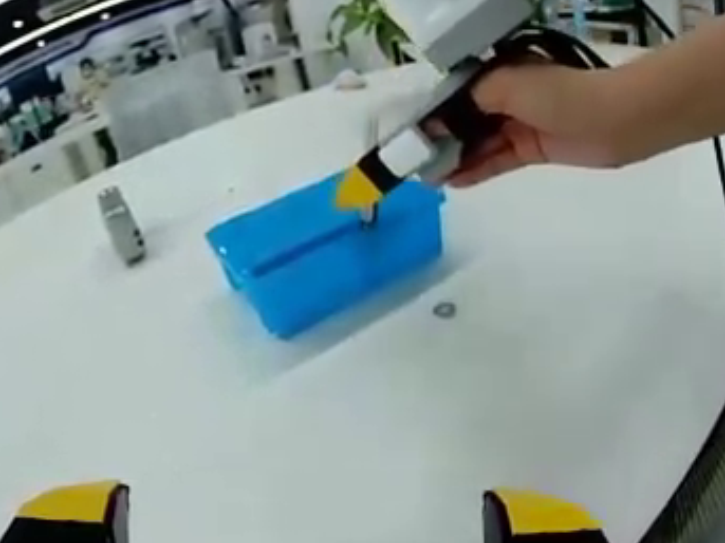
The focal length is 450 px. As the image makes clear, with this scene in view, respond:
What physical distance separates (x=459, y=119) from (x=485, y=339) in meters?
0.138

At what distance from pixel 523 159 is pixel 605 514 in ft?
0.690

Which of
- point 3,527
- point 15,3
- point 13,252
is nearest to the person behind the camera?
point 3,527

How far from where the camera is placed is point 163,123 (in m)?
1.476

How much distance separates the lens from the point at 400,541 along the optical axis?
7.01 inches

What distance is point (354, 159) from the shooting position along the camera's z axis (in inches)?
23.89

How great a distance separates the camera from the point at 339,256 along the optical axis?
12.01 inches

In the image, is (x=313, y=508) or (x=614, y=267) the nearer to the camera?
(x=313, y=508)

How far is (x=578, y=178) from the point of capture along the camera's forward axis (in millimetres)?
449

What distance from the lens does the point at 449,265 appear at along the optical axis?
35.5 centimetres

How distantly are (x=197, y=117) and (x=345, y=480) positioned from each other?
162.4 centimetres

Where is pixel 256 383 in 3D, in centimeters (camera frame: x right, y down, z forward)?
(-6.9, 7.4, 28.1)

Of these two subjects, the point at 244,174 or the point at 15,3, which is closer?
the point at 244,174

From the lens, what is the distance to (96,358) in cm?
32.8

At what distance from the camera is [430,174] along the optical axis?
0.857 feet

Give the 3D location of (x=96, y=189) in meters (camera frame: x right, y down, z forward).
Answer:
(-0.554, -0.176, 0.801)

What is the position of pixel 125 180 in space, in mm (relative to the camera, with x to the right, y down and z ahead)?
(-471, -185, 788)

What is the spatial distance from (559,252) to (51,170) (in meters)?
2.646

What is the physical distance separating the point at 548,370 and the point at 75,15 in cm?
525.5

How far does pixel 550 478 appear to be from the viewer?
0.189 metres

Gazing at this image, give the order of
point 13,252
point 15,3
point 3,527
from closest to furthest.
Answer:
point 3,527 → point 13,252 → point 15,3

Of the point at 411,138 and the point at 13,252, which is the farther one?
the point at 13,252

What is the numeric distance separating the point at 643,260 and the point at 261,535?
1.097 ft
